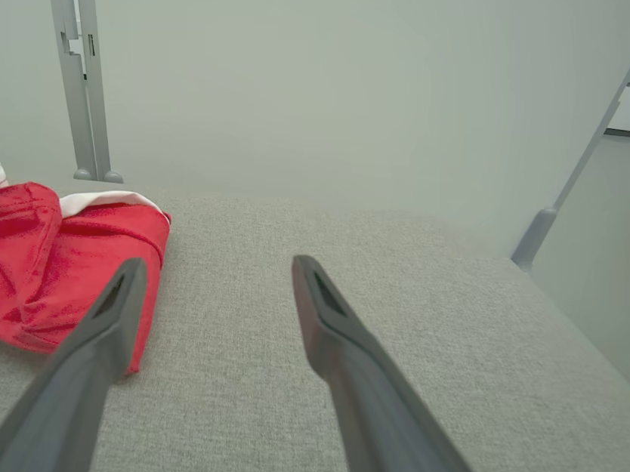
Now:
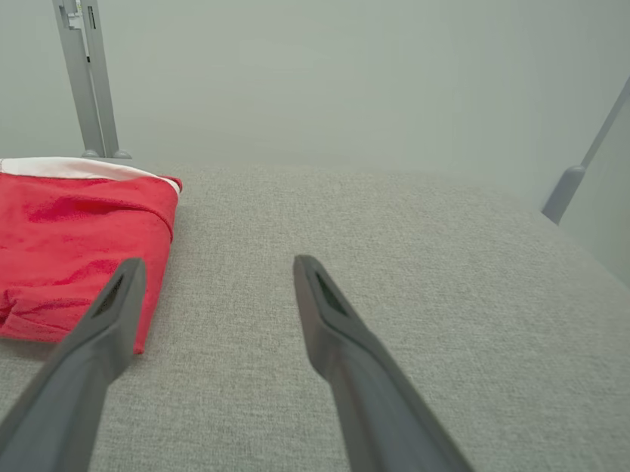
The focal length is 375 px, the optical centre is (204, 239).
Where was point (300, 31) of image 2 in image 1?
[289, 69]
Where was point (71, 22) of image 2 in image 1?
[71, 46]
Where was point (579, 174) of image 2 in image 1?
[550, 216]
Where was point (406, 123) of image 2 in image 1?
[387, 160]
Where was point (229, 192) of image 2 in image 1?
[210, 222]
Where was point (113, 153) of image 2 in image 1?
[105, 174]
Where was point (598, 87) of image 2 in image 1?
[569, 135]
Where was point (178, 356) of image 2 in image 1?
[147, 381]
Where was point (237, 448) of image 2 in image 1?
[195, 471]
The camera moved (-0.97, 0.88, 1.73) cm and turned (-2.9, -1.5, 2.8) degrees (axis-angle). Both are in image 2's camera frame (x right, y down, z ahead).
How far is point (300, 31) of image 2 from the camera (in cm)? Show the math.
In image 1: (289, 69)
Lens distortion: small
With the camera's turn undone = (289, 69) rotated by (2.9, 1.5, -2.8) degrees = (292, 40)
Parallax in y = 40 - 31 = 9 px, too small to triangulate
Depth ≈ 63.7 cm
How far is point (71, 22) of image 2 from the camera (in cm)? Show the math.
In image 1: (71, 46)
Lens distortion: small
With the camera's turn undone = (71, 46) rotated by (2.9, 1.5, -2.8) degrees = (69, 30)
Parallax in y = 30 - 22 = 8 px, too small to triangulate
Depth ≈ 65.6 cm
